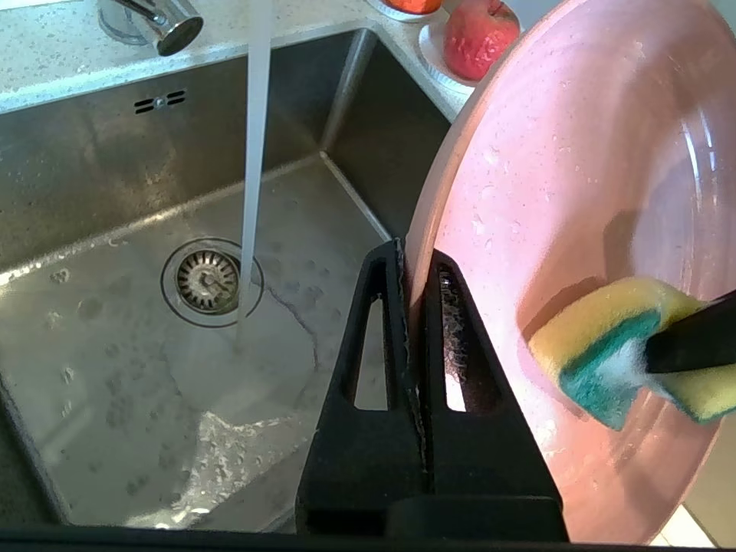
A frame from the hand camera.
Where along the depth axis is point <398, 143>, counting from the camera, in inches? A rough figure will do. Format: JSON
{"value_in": 23}
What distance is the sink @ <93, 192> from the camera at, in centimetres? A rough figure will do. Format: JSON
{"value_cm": 49}
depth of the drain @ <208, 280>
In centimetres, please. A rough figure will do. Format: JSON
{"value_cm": 56}
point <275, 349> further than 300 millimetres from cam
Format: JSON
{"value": true}
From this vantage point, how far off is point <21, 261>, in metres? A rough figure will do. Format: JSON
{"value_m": 0.50}
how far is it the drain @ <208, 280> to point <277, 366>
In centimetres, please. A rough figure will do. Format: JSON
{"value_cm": 13}
